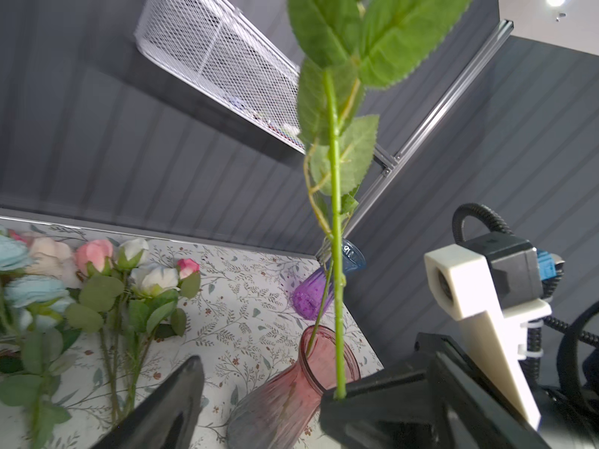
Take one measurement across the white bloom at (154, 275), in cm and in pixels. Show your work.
Physical span ≈ 5.4 cm
Edge pixels: (150, 263), (160, 293)
Apparent span = √((160 − 150)² + (293 − 263)²) = 32 px
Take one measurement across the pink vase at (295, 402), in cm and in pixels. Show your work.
Physical span ≈ 7.3 cm
Edge pixels: (270, 380), (311, 417)
Apparent span = √((311 − 270)² + (417 − 380)²) = 55 px
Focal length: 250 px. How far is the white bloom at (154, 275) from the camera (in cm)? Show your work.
Depth = focal length × physical span / apparent span = 250 × 5.4 / 32 = 42.2 cm
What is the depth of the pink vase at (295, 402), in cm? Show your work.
Depth = focal length × physical span / apparent span = 250 × 7.3 / 55 = 33.2 cm
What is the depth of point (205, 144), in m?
0.556
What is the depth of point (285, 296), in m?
0.728
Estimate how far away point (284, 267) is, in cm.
83.1
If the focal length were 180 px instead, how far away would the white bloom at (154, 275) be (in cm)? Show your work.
Depth = focal length × physical span / apparent span = 180 × 5.4 / 32 = 30.4 cm
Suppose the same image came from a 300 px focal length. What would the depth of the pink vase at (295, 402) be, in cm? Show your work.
Depth = focal length × physical span / apparent span = 300 × 7.3 / 55 = 39.8 cm
